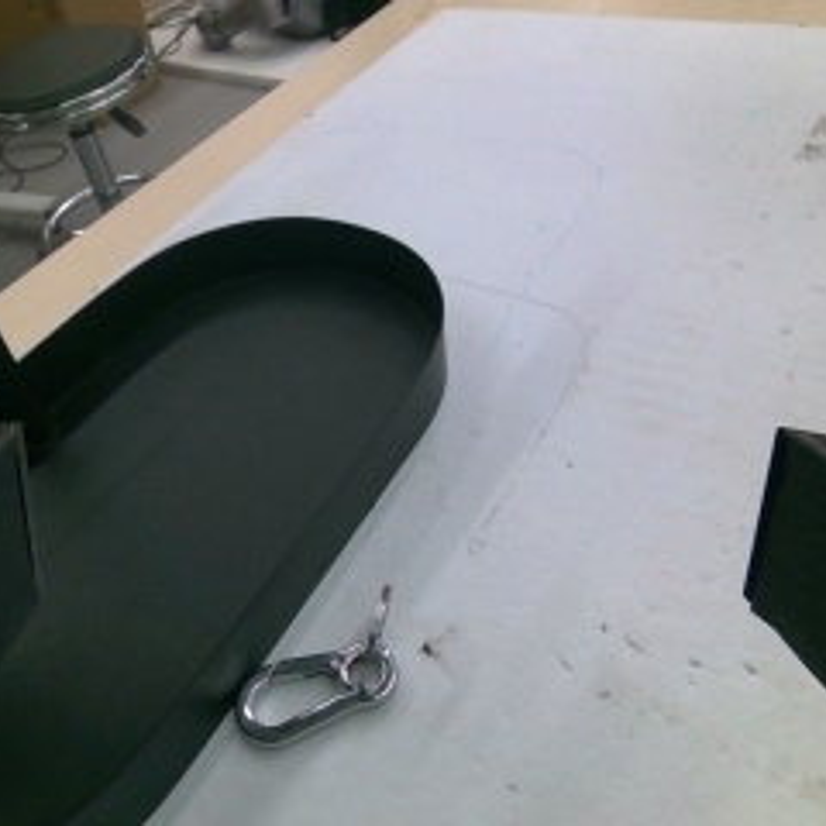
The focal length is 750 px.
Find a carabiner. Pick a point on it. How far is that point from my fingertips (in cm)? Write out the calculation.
Where the fingertips would meet: pixel (385, 454), depth ~ 11.2 cm
Carabiner: pixel (359, 665), depth ~ 22.0 cm
Forward = object depth - fingertip depth = 22.0 - 11.2 = 10.8 cm
Right of the fingertips ~ 0.3 cm
Down from the fingertips ~ 6.9 cm
Total distance = sqrt(forward**2 + right**2 + down**2) = sqrt(10.8**2 + 0.3**2 + 6.9**2) = 12.8 cm
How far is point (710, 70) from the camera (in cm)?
45.2
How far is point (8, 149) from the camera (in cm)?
219.7
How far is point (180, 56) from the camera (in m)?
2.416
